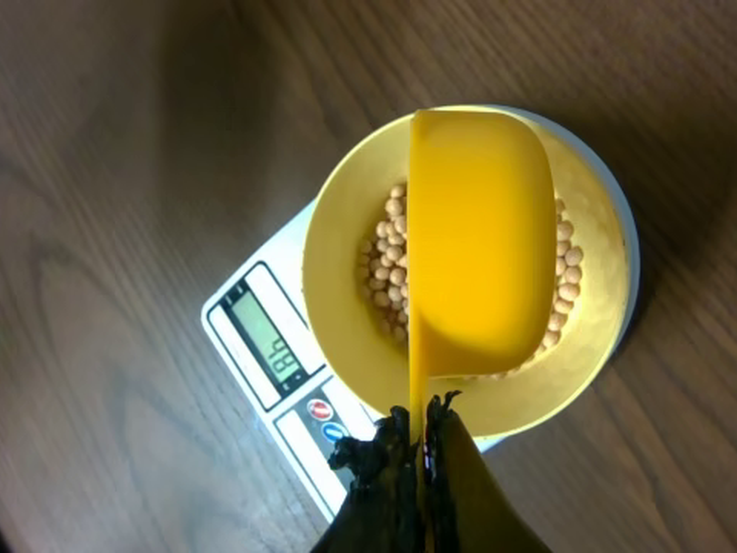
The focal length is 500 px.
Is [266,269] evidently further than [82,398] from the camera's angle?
No

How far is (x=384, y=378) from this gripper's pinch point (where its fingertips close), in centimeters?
10.7

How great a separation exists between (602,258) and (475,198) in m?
0.099

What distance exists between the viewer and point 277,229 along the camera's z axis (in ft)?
0.966

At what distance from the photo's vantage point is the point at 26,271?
36.7 centimetres

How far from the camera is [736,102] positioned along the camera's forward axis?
21.0 cm

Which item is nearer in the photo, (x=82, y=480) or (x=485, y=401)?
(x=485, y=401)

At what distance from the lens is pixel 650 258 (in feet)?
0.737

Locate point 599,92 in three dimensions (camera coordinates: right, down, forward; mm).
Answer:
(111, -88, 231)

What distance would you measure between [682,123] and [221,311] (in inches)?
10.04

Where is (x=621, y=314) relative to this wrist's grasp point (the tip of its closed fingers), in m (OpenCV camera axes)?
(0.073, -0.022, 0.058)

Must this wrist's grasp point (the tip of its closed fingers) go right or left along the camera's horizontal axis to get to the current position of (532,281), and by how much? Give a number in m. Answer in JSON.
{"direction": "right", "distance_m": 0.025}

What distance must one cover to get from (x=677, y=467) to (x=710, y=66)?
18.6cm

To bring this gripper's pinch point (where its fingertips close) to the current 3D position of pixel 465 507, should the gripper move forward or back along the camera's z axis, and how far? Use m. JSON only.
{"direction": "back", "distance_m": 0.033}

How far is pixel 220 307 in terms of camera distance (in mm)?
290

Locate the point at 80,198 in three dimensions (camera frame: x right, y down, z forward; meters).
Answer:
(-0.192, -0.052, 0.347)

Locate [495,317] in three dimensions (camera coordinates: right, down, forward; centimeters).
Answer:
(2.4, 0.8, 9.4)

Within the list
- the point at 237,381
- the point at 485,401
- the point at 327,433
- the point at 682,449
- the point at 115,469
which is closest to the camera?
the point at 485,401

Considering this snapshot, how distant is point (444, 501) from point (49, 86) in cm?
40.1

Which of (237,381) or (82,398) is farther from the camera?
(82,398)

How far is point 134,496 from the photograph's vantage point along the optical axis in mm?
339

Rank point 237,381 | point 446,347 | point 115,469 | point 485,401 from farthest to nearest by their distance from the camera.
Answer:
point 115,469, point 237,381, point 485,401, point 446,347

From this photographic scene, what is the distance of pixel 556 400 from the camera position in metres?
0.165

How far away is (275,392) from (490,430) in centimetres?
14.3

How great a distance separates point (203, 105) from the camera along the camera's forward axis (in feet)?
1.017

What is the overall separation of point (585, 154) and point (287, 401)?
0.195 m

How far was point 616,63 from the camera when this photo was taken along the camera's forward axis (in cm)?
22.7
